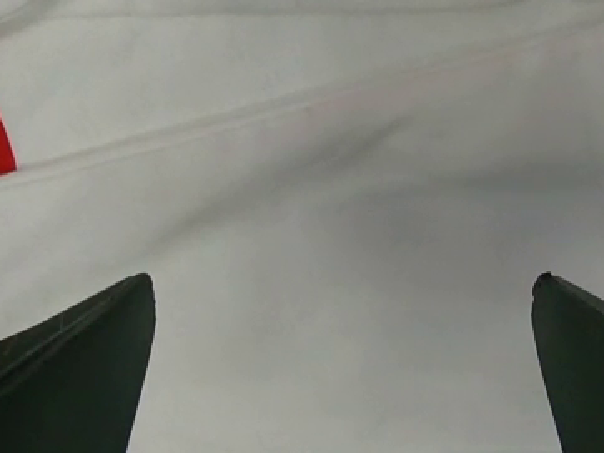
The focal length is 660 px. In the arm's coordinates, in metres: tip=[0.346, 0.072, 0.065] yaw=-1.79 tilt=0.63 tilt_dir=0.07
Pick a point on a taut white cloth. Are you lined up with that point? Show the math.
Taut white cloth: at (343, 70)
Going straight down, the gripper lands at: (379, 224)
Offset right in the picture ≈ -0.010 m
Offset up in the picture ≈ 0.046 m
Picture right, in the arm's axes = (cos(yaw), sin(yaw)) = (cos(-1.79), sin(-1.79)) = (-0.217, -0.976)
Picture up, in the arm's axes = (-sin(yaw), cos(yaw)) = (0.976, -0.217)
Move = offset right · picture right + offset up · picture up = -0.010 · (-0.217, -0.976) + 0.046 · (0.976, -0.217) = (0.047, 0.000) m
Goal = tip + move = (0.346, 0.072) + (0.047, 0.000) = (0.393, 0.072) m
Length of the move = √(0.047² + 0.000²) = 0.047 m
Lined up (within 0.02 m)? 0.047 ≥ 0.02, so no
